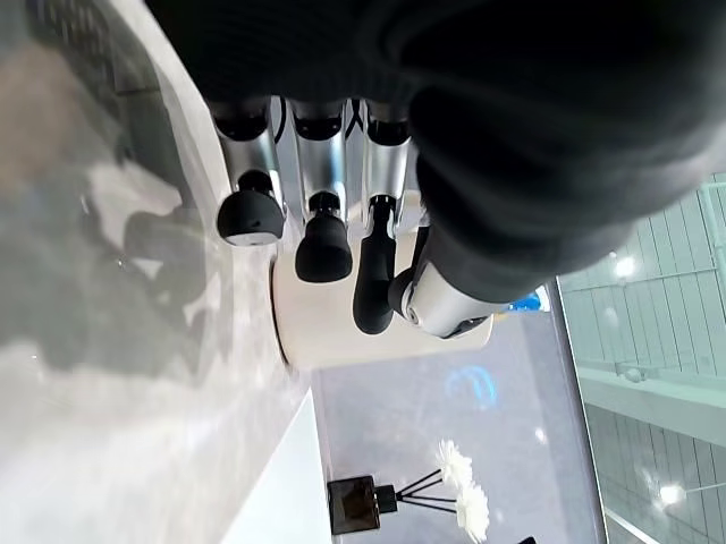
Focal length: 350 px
> Judging by depth only, is the spot at (369, 175) nearer to the viewer than the spot at (141, 221)? (yes/no)
No
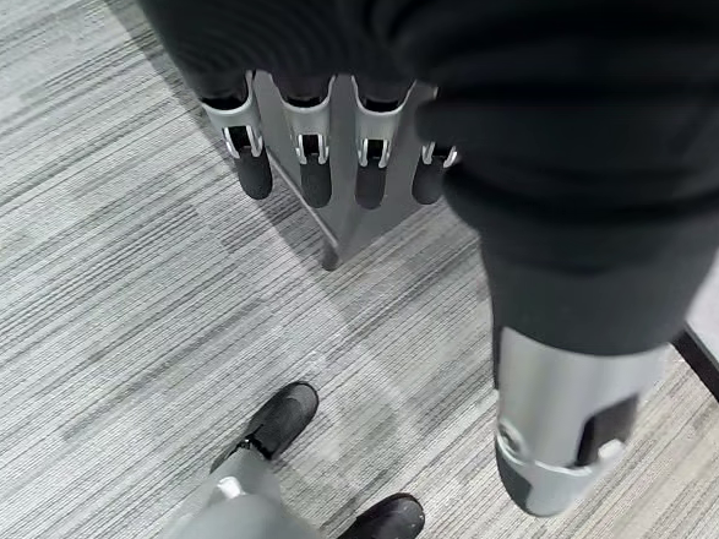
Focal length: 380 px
> Judging by depth only, is the spot at (530, 371) nearer to the viewer than the spot at (23, 172)? (yes/no)
Yes
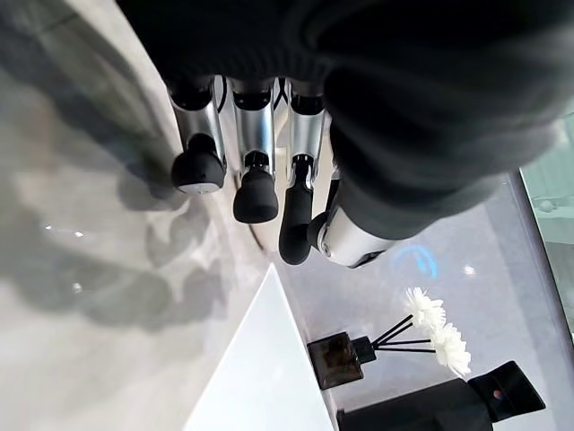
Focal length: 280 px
> Judging by depth only, is the spot at (41, 43) nearer to the viewer than the spot at (222, 292)? (yes/no)
Yes
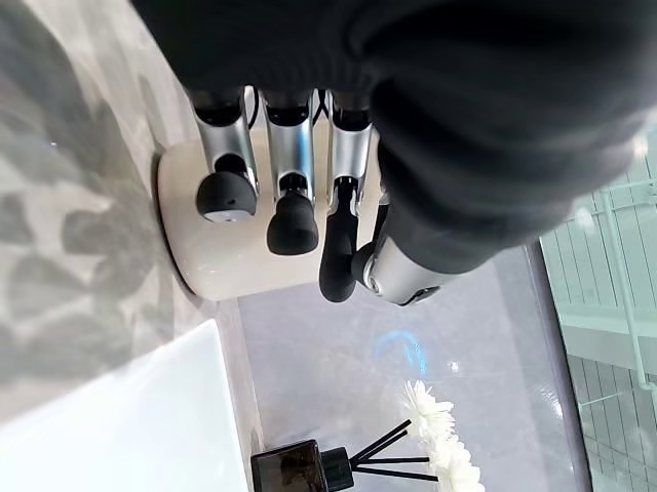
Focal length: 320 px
> Judging by depth only, is the spot at (90, 309) nearer to the viewer than the spot at (232, 466)? (yes/no)
Yes
